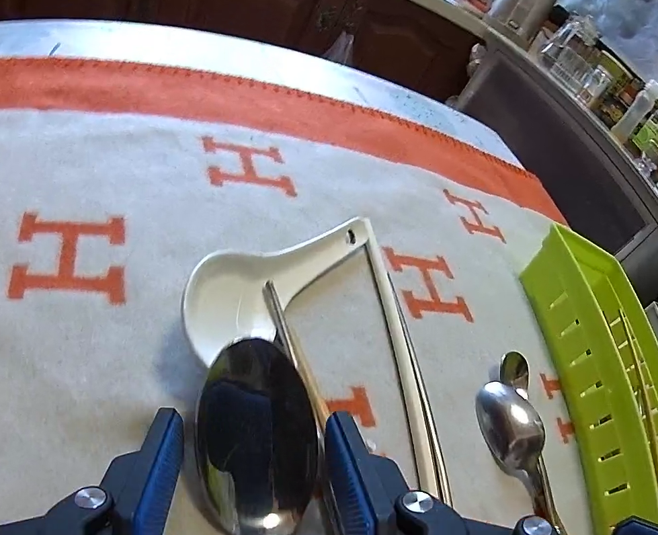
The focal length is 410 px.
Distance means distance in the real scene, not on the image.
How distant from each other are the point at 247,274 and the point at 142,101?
0.539 feet

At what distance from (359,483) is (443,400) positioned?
11.4 centimetres

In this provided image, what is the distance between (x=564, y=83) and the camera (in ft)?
2.529

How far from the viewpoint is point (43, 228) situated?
0.151m

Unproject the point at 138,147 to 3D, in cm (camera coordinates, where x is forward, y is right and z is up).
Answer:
(20.9, -10.4, 7.1)

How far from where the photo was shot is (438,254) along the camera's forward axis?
0.261m

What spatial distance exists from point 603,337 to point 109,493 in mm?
250

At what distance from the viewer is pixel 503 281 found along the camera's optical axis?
0.281 meters

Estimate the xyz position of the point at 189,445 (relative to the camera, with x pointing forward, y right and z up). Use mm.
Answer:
(125, -46, -61)

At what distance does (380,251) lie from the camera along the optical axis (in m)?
0.236

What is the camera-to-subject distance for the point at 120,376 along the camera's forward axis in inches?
5.11

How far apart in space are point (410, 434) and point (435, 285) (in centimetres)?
9.7

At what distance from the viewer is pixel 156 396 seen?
131 mm

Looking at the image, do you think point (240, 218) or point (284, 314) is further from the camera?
point (240, 218)

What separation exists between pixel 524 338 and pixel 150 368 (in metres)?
0.229

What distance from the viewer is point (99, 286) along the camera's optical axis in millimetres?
148

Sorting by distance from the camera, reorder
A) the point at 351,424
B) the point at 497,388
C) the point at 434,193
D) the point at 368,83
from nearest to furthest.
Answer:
1. the point at 351,424
2. the point at 497,388
3. the point at 434,193
4. the point at 368,83

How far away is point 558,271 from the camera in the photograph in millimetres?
247

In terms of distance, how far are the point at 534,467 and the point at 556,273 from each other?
0.130m

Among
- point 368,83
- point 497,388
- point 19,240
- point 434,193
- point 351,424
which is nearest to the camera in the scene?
point 351,424

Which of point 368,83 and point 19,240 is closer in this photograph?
point 19,240

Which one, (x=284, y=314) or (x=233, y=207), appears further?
(x=233, y=207)

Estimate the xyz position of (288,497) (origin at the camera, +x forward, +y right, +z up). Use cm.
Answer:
(10.6, -1.0, -6.6)
